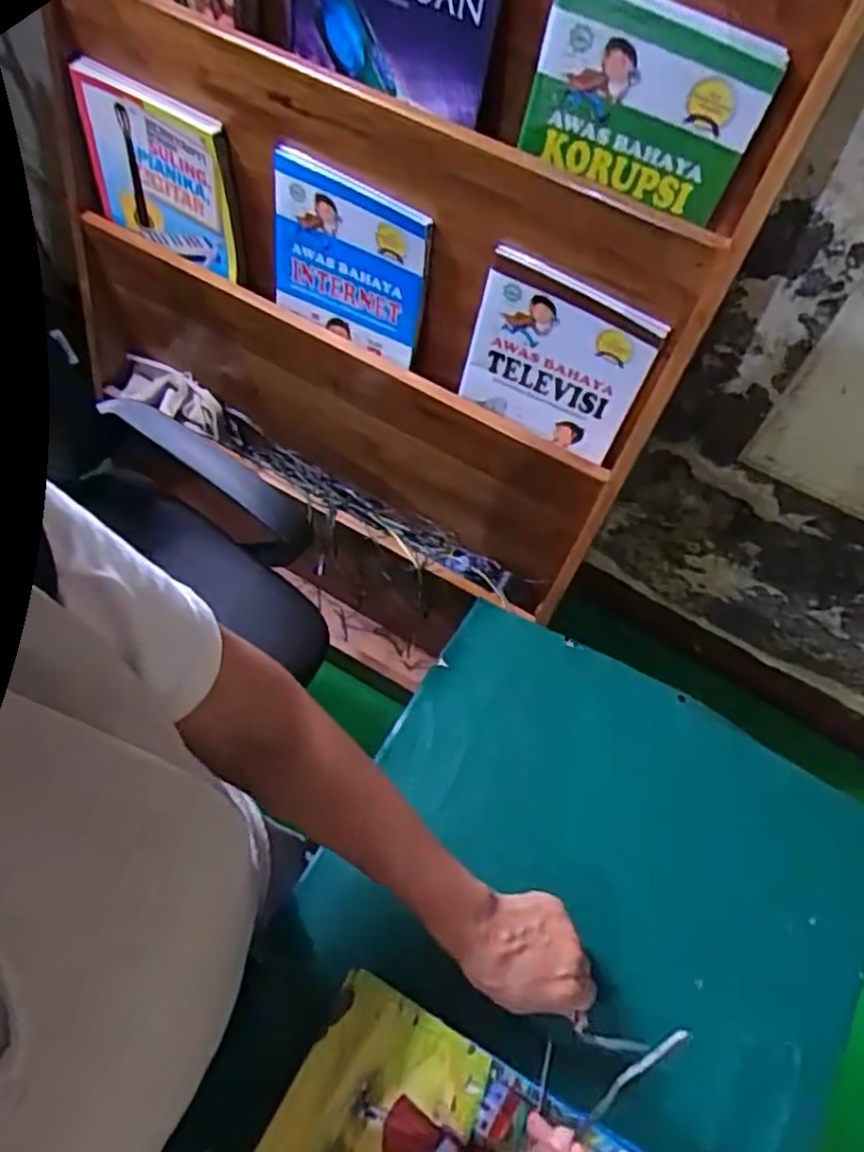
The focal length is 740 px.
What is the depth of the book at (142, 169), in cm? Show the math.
Opposite edges: (71, 62), (237, 282)
Real span ~ 35.2 cm
Span in pixels = sqrt((237 - 71)**2 + (282 - 62)**2) = 276 px
Distance = focal length * real span / span in pixels = 740 * 35.2 / 276 = 94.4 cm
